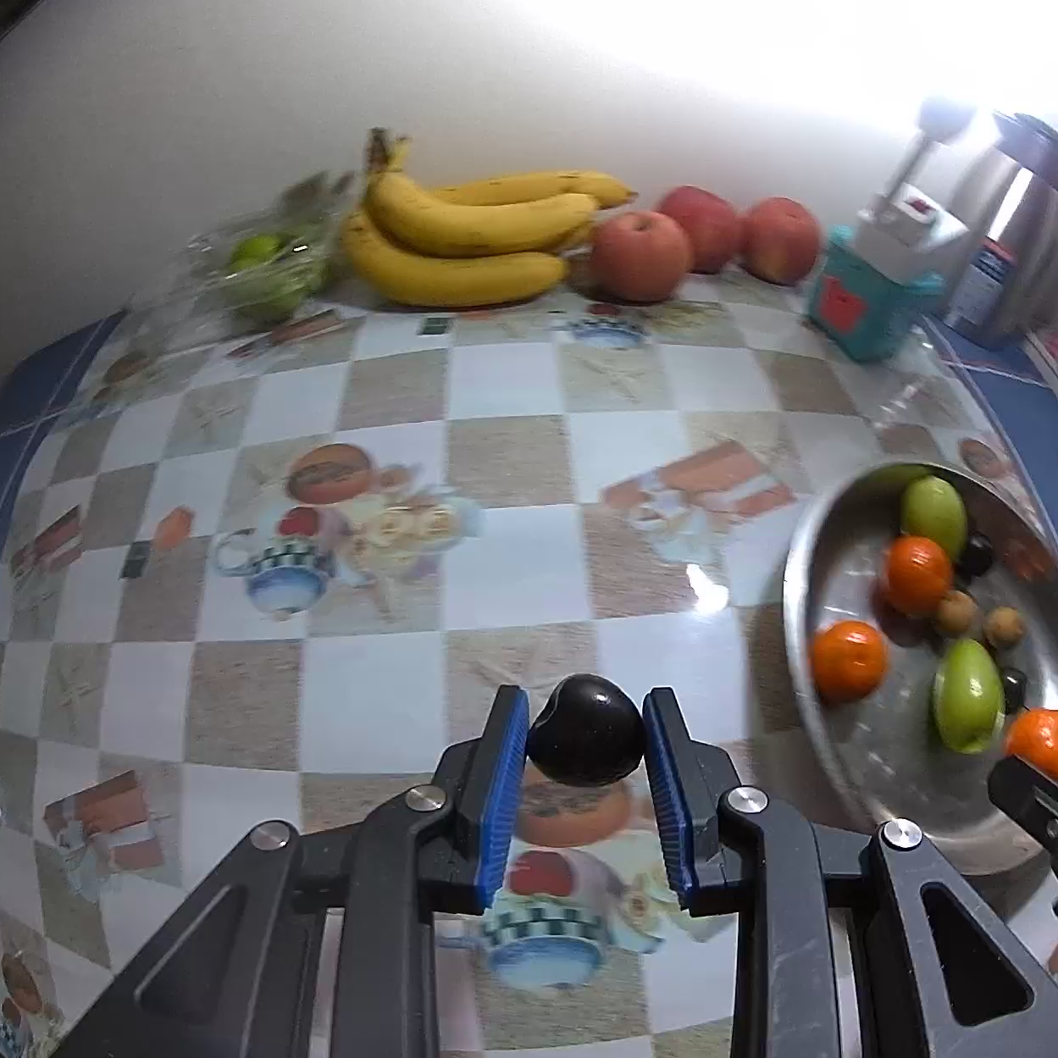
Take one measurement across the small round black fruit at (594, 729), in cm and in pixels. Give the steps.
Real span ≈ 2.5 cm
Edge pixels: (562, 783), (619, 688)
Span in the image = √((619 - 562)² + (783 - 688)²) = 111 px
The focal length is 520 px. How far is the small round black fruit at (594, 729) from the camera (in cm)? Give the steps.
Distance from the camera = focal length · real span / span in the image = 520 · 2.5 / 111 = 11.7 cm
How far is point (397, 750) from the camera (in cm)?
19.5
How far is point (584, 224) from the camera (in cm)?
31.2
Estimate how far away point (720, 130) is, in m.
0.33
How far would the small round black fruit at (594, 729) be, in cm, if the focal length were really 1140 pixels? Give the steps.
Distance from the camera = focal length · real span / span in the image = 1140 · 2.5 / 111 = 25.7 cm
